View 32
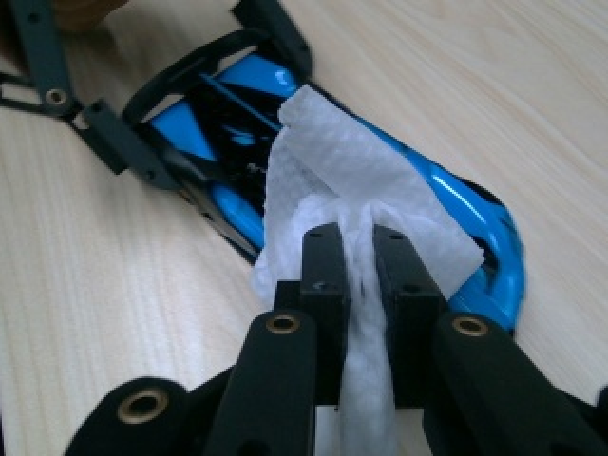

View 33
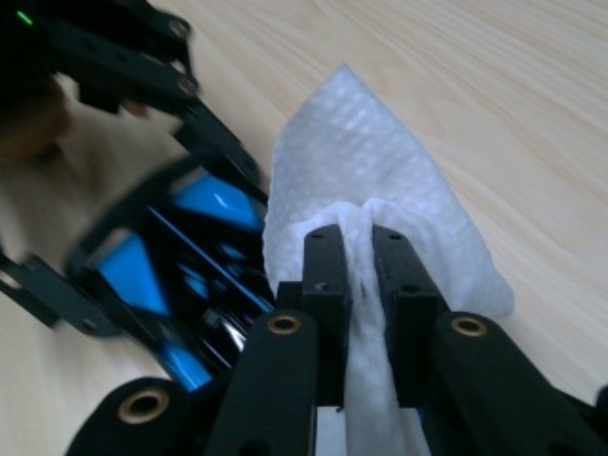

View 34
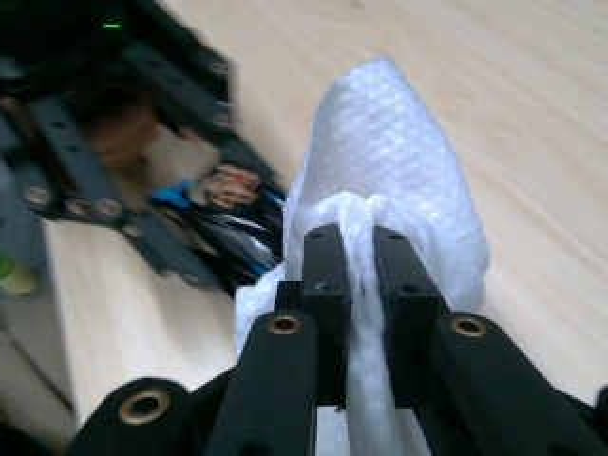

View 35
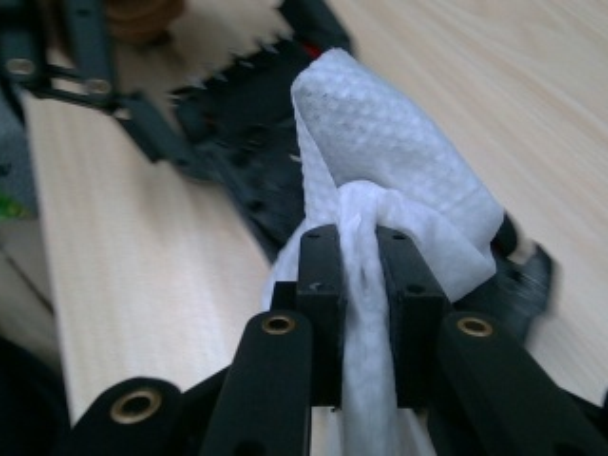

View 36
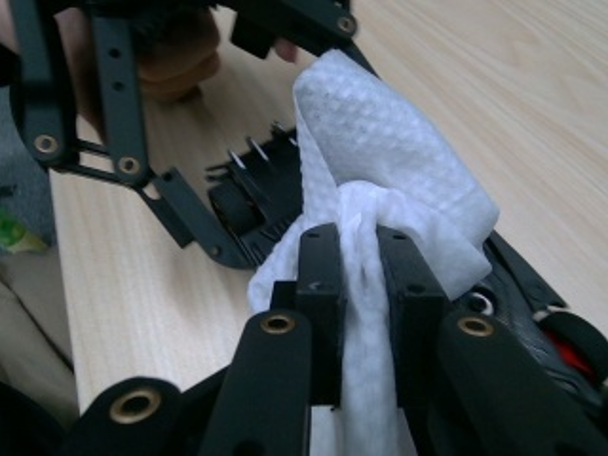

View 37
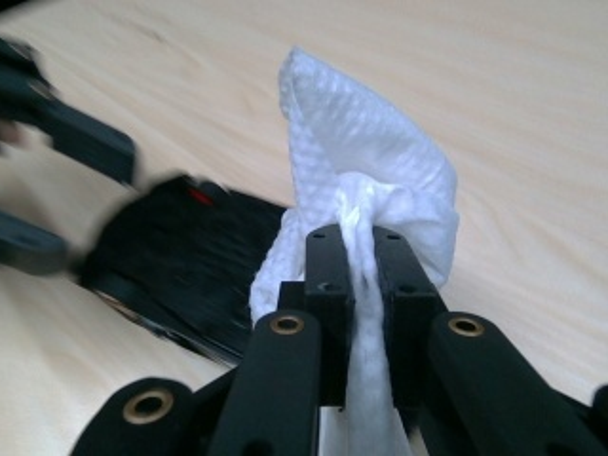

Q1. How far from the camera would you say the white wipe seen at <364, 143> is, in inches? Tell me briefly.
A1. 4.5 inches from the camera.

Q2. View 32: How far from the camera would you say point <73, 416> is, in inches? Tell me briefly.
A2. 5.1 inches from the camera.

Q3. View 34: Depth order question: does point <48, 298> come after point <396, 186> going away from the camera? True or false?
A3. true

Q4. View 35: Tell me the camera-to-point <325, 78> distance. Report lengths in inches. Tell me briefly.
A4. About 3.9 inches.

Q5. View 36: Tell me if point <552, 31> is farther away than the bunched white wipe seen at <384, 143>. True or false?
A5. true

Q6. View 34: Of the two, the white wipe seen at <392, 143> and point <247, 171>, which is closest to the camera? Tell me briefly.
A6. It looks like the white wipe seen at <392, 143> is nearer.

